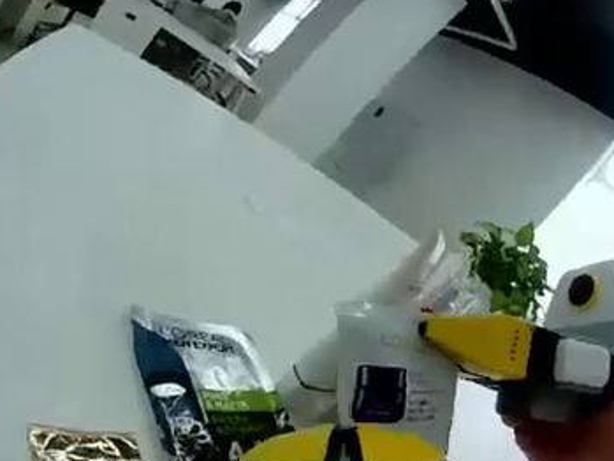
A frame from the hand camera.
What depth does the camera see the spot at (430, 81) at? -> 3196 millimeters
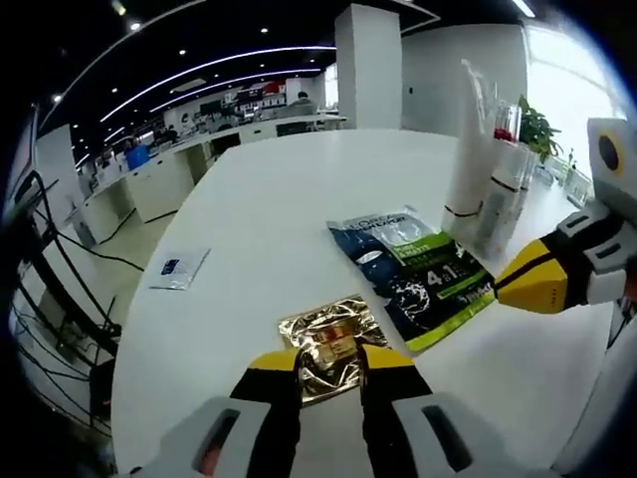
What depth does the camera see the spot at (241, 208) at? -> 278 millimeters
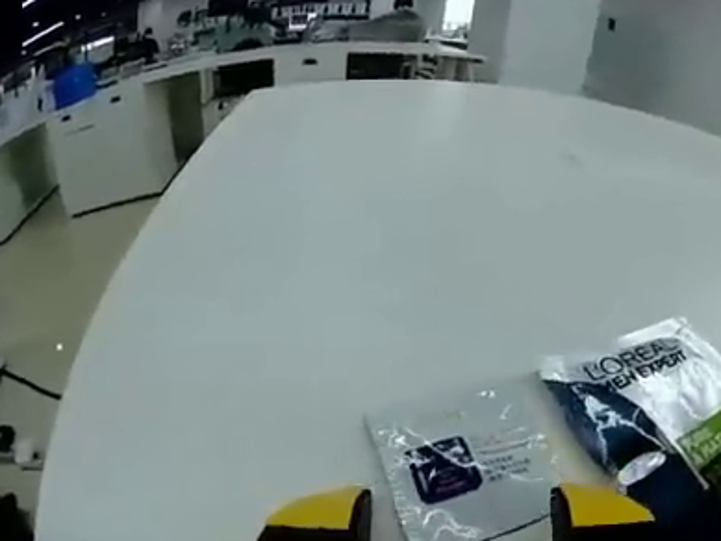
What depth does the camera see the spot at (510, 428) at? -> 132 millimeters
